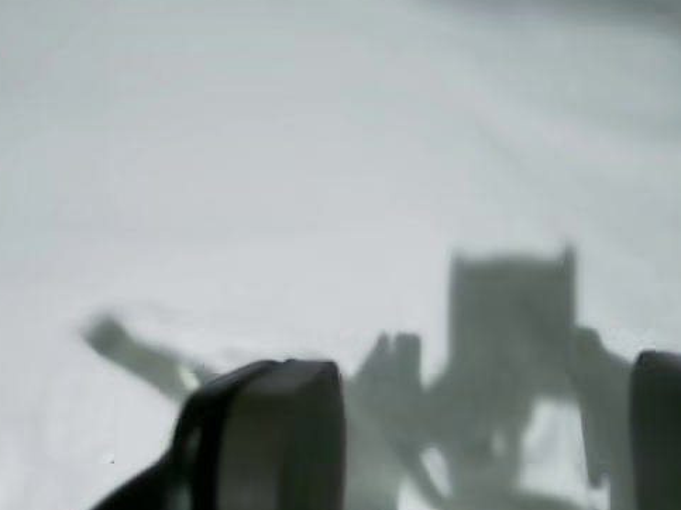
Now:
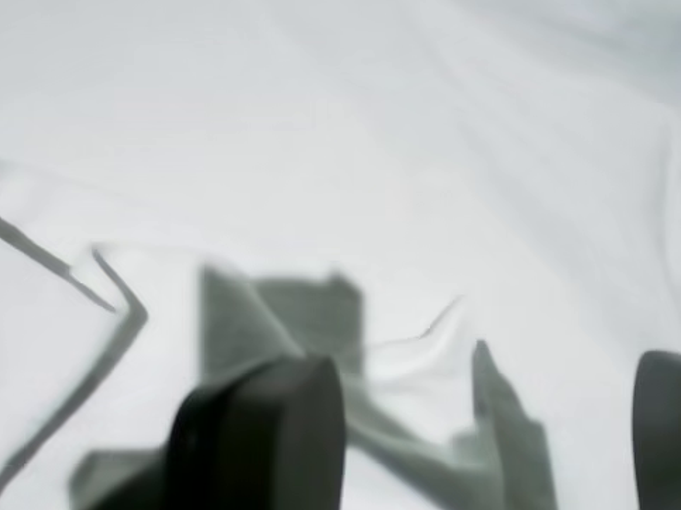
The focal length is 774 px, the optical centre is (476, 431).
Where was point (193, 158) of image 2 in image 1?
out of view
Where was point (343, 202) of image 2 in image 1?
out of view
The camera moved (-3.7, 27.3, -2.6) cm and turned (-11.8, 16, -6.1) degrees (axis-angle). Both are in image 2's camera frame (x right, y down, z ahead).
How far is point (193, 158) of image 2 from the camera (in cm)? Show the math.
Match in image 1: out of view, so can't triangulate
Depth by eye ≈ 20.7 cm
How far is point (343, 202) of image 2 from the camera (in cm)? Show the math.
Match in image 1: out of view, so can't triangulate
Depth by eye ≈ 22.1 cm
